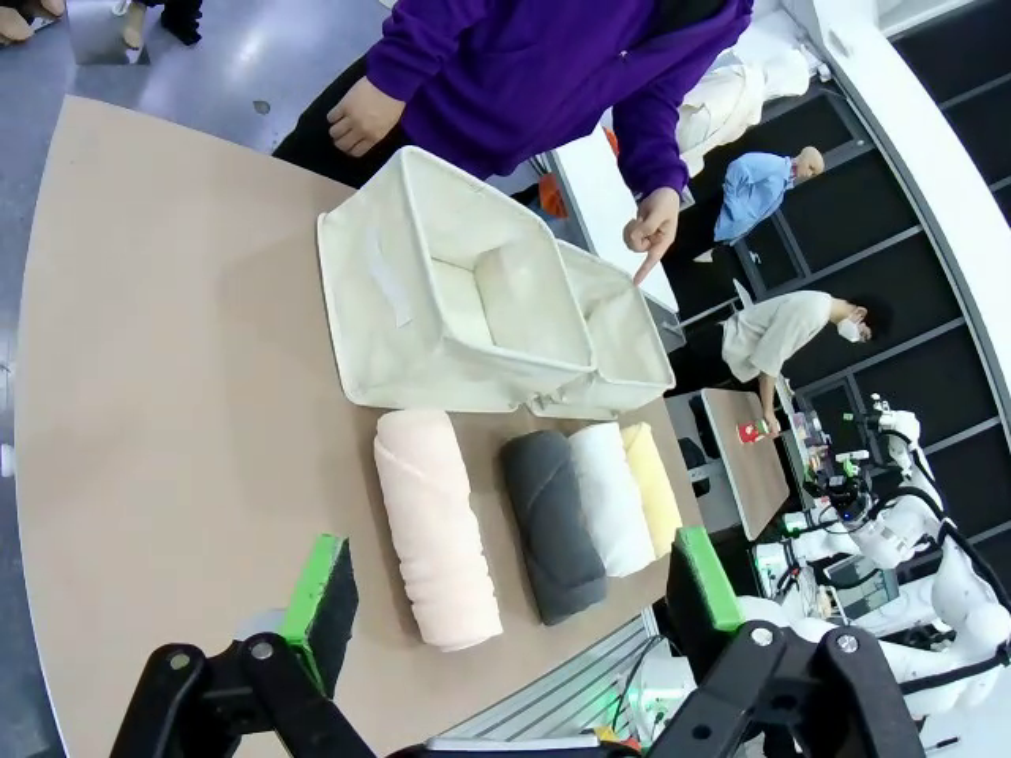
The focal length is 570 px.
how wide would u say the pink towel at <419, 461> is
Around 7.3 cm

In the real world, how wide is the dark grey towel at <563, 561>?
Around 6.9 cm

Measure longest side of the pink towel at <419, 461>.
Around 21.4 cm

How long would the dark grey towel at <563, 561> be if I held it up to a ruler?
Around 20.9 cm

